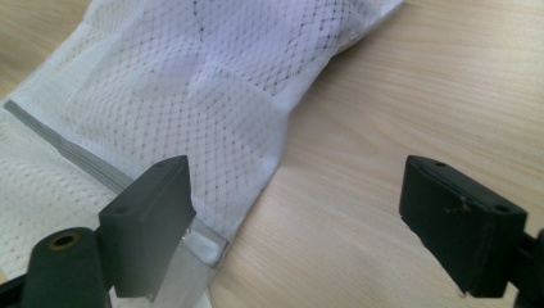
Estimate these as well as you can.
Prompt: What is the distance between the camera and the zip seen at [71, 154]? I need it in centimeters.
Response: Around 21.6 cm.

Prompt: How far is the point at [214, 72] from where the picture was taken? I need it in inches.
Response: Roughly 8.0 in.

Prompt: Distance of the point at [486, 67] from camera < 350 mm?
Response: yes

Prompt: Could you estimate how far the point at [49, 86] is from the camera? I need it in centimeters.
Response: Estimated at 26.4 cm.

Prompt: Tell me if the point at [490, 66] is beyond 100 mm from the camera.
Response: yes

